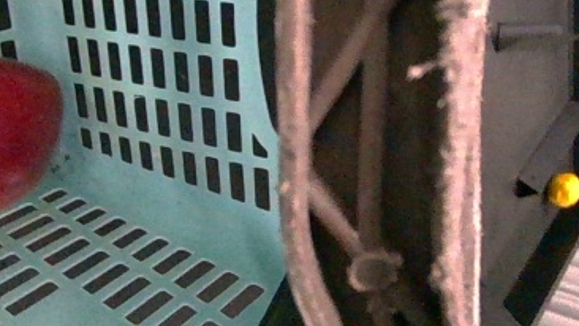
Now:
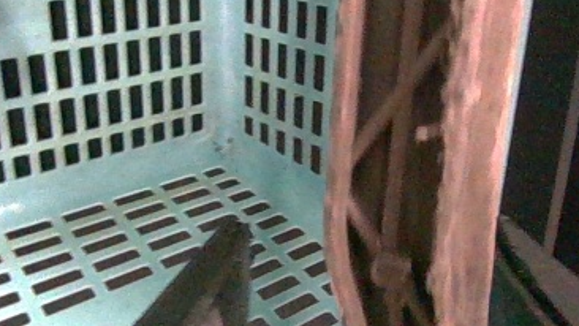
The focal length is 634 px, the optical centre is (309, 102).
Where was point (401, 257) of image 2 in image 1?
moved
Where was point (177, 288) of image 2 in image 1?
on the gripper
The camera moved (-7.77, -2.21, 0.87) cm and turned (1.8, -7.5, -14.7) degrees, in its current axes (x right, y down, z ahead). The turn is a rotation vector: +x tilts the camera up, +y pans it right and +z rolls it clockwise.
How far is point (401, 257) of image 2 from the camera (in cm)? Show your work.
In image 1: it moved, so can't triangulate
Depth by eye ≈ 7.8 cm
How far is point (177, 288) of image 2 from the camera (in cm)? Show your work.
In image 1: it moves with the camera, so can't triangulate
Depth by eye ≈ 7.9 cm
